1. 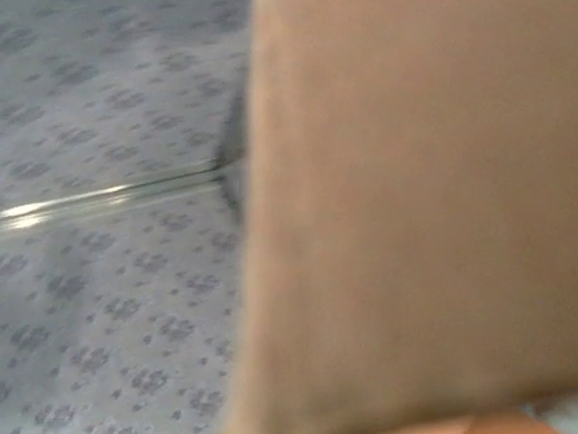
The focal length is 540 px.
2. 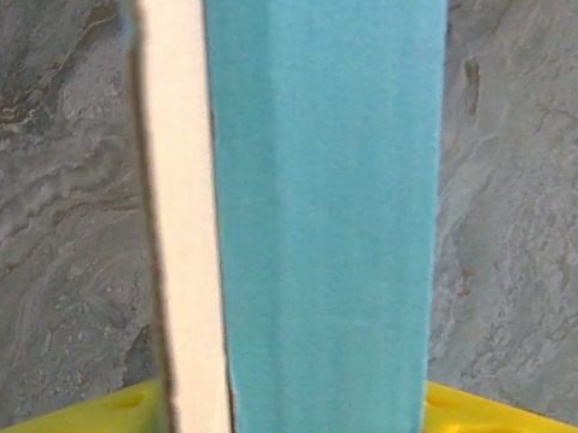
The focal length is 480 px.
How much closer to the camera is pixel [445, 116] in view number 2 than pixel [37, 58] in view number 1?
39 cm

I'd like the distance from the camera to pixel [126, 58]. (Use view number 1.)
65 cm

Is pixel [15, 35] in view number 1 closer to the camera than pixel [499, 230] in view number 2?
no

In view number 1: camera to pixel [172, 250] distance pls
85 cm

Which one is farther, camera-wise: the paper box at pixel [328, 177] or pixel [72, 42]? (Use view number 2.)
pixel [72, 42]

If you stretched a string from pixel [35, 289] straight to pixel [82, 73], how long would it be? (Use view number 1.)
32 cm

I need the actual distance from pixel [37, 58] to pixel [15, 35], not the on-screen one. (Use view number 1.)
4 cm

